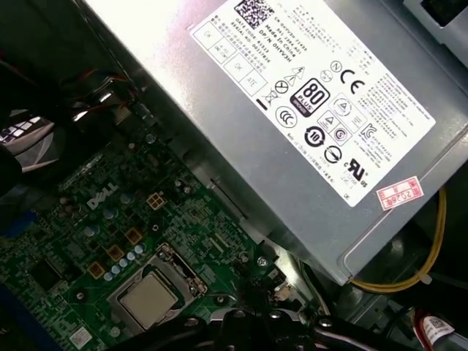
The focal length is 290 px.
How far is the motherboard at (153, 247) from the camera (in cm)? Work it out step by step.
Physical span ≈ 16.0 cm
Edge pixels: (49, 334), (214, 197)
Span in the image = √((214 − 49)² + (334 − 197)²) = 214 px
Distance from the camera = focal length × physical span ÷ span in the image = 290 × 16.0 ÷ 214 = 21.7 cm
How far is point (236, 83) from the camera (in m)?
0.094
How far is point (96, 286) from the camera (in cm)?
21.8
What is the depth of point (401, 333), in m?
0.236
